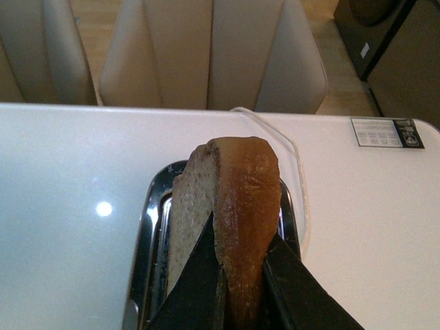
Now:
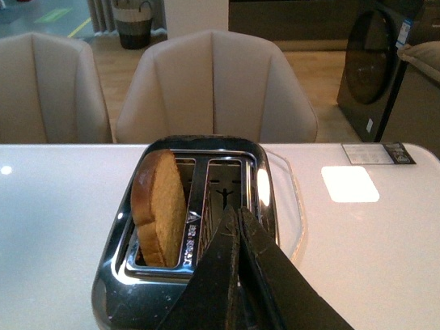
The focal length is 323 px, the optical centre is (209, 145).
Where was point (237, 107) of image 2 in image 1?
[238, 57]
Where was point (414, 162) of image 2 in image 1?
[423, 146]
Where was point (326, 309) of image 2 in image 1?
on the gripper
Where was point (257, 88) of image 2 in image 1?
[263, 37]
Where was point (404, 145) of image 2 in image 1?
[415, 122]
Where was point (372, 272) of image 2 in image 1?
[370, 278]
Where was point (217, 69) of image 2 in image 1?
[217, 10]
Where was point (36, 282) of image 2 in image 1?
[34, 291]
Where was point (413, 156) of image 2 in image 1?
[422, 138]
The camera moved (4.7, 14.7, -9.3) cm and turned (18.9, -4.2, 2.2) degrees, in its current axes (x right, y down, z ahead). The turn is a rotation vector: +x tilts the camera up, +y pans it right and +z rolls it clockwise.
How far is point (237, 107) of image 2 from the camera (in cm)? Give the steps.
In image 1: (238, 57)
Lens distortion: small
With the camera's turn undone = (238, 57) rotated by (-18.9, 4.2, -2.2) degrees = (260, 164)
Parallax in y = 164 - 107 = 57 px
Pixels from centre = 164 - 145 = 19 px
Depth = (focal length · move down - pixels from centre · move ahead) / parallax = (323 · 14.7 - 19 · (-9.3)) / 57 = (4748.1 - (-176.7)) / 57 = 4924.8 / 57 = 86.4 cm
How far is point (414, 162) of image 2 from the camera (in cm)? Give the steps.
In image 1: (423, 146)
Lens distortion: small
With the camera's turn undone = (423, 146) rotated by (-18.9, 4.2, -2.2) degrees = (474, 250)
Parallax in y = 250 - 162 = 88 px
Pixels from centre = 250 - 145 = 105 px
Depth = (focal length · move down - pixels from centre · move ahead) / parallax = (323 · 14.7 - 105 · (-9.3)) / 88 = (4748.1 - (-976.5)) / 88 = 5724.6 / 88 = 65.1 cm
